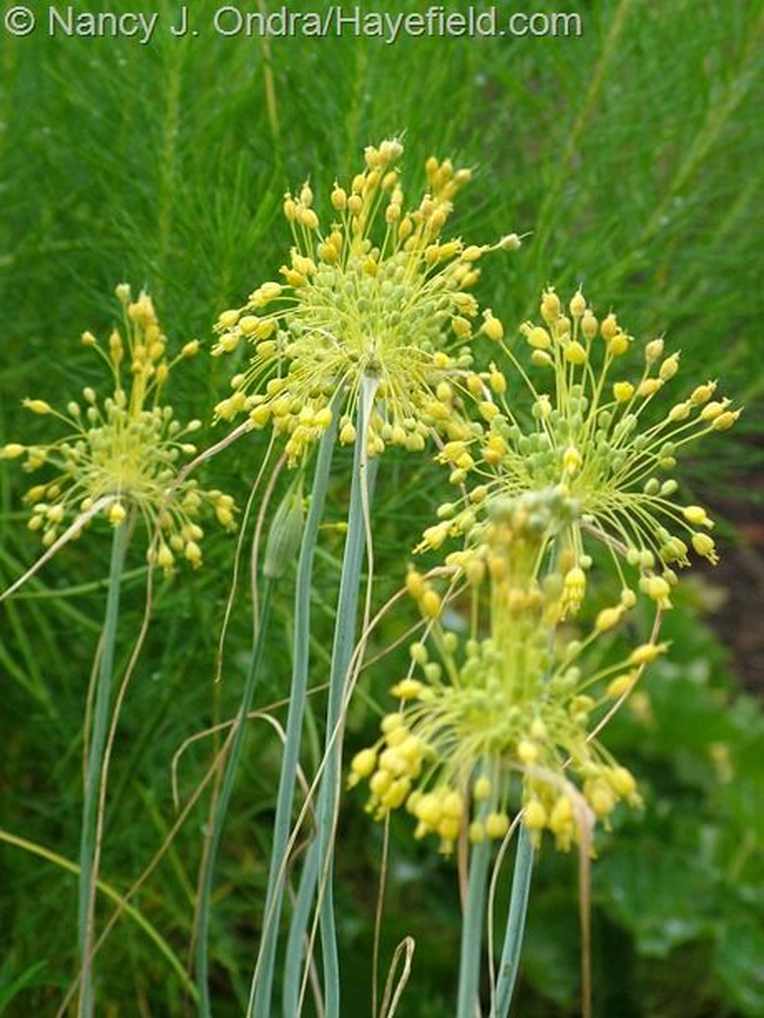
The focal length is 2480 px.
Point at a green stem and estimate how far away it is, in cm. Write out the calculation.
Pixel: (226, 801)
Opposite edges: (200, 1013), (266, 578)
Size in the image = sqrt((266 - 200)**2 + (1013 - 578)**2) = 440 px
Actual size ~ 9.5 cm
Depth = focal length * actual size / size in the image = 2480 * 9.5 / 440 = 53.5 cm
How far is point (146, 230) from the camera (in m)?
0.70
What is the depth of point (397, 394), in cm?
49.8
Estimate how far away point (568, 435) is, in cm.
47.2
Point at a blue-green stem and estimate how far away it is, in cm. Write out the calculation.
Pixel: (95, 769)
Opposite edges: (78, 1012), (122, 523)
Size in the image = sqrt((122 - 78)**2 + (1012 - 523)**2) = 491 px
Actual size ~ 10.4 cm
Depth = focal length * actual size / size in the image = 2480 * 10.4 / 491 = 52.5 cm
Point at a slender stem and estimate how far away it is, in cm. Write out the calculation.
Pixel: (334, 743)
Opposite edges: (294, 1012), (369, 379)
Size in the image = sqrt((369 - 294)**2 + (1012 - 379)**2) = 637 px
Actual size ~ 12.4 cm
Depth = focal length * actual size / size in the image = 2480 * 12.4 / 637 = 48.3 cm
